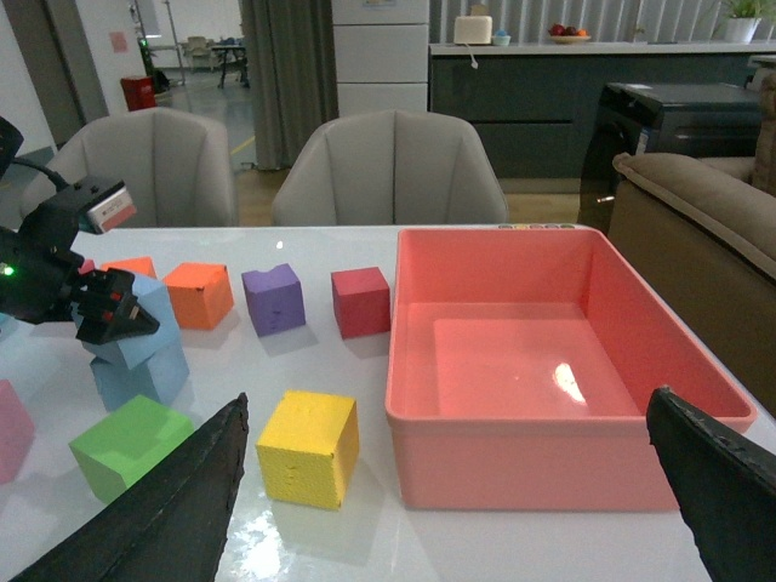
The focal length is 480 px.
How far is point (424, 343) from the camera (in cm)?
56.4
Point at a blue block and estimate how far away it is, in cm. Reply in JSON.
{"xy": [160, 376], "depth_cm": 46.0}
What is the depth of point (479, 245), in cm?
59.9
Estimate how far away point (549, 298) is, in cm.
62.9
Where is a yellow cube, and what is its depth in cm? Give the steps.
Location: (308, 441)
Edges: (297, 503), (317, 393)
Size in pixels = √((317 − 297)² + (503 − 393)²) = 112 px
True size ≈ 8.5 cm
Distance = focal length × true size / size in pixels = 480 × 8.5 / 112 = 36.4 cm
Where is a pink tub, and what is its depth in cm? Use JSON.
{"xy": [535, 346], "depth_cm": 55.3}
